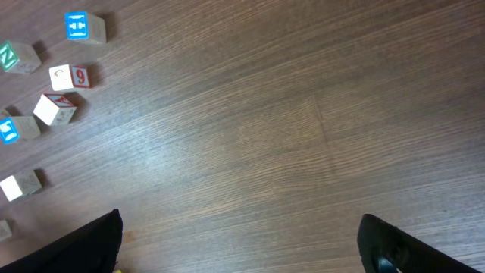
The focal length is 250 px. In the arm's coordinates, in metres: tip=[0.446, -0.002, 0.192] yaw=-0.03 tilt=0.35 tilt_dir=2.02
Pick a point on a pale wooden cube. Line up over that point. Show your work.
Pale wooden cube: at (19, 58)
Going straight down, the gripper lands at: (269, 146)
Offset right in the image ≈ -0.320 m
Offset up in the image ≈ 0.107 m
Image right, in the arm's axes = (cos(yaw), sin(yaw)) = (cos(-0.03), sin(-0.03)) = (1.000, -0.030)
Image up, in the arm's axes = (-sin(yaw), cos(yaw)) = (0.030, 1.000)
Move = offset right · image right + offset up · image up = -0.320 · (1.000, -0.030) + 0.107 · (0.030, 1.000) = (-0.317, 0.117) m
Goal = tip + move = (0.446, -0.002) + (-0.317, 0.117) = (0.129, 0.115) m
Distance to move = √((-0.317)² + 0.117²) = 0.338 m
Lined up to begin with (within 0.02 m)? 0.338 ≥ 0.02, so no
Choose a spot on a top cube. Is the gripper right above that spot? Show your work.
Top cube: at (85, 25)
Going straight down, the gripper lands at: (269, 146)
Offset right in the image ≈ -0.216 m
Offset up in the image ≈ 0.141 m
Image right, in the arm's axes = (cos(yaw), sin(yaw)) = (cos(-0.03), sin(-0.03)) = (1.000, -0.030)
Image up, in the arm's axes = (-sin(yaw), cos(yaw)) = (0.030, 1.000)
Move = offset right · image right + offset up · image up = -0.216 · (1.000, -0.030) + 0.141 · (0.030, 1.000) = (-0.212, 0.147) m
Goal = tip + move = (0.446, -0.002) + (-0.212, 0.147) = (0.234, 0.145) m
Distance to move = √((-0.212)² + 0.147²) = 0.258 m
Lined up (within 0.02 m)? 0.258 ≥ 0.02, so no
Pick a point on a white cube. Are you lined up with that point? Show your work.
White cube: at (54, 109)
Going straight down, the gripper lands at: (269, 146)
Offset right in the image ≈ -0.271 m
Offset up in the image ≈ 0.042 m
Image right, in the arm's axes = (cos(yaw), sin(yaw)) = (cos(-0.03), sin(-0.03)) = (1.000, -0.030)
Image up, in the arm's axes = (-sin(yaw), cos(yaw)) = (0.030, 1.000)
Move = offset right · image right + offset up · image up = -0.271 · (1.000, -0.030) + 0.042 · (0.030, 1.000) = (-0.270, 0.050) m
Goal = tip + move = (0.446, -0.002) + (-0.270, 0.050) = (0.176, 0.048) m
Distance to move = √((-0.270)² + 0.050²) = 0.275 m
Lined up (within 0.02 m)? 0.275 ≥ 0.02, so no
